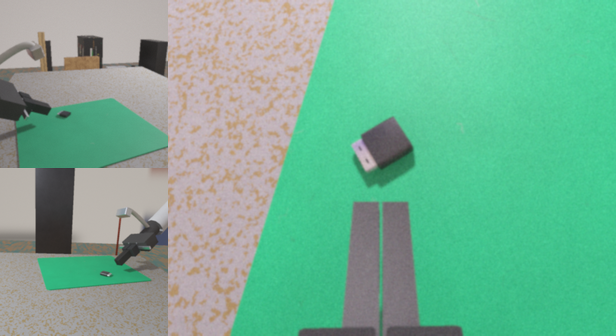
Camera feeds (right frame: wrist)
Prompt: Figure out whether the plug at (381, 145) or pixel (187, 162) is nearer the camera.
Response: The plug at (381, 145), by the look of it.

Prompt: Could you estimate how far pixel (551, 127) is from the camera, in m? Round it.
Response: It's 0.17 metres away.

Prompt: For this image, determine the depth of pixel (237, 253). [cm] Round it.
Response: About 18 centimetres.

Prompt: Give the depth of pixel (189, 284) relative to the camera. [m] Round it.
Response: The depth is 0.18 metres.

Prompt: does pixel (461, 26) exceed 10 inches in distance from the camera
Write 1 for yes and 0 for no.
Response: 0

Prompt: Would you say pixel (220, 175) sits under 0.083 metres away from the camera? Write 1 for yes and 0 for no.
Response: 0

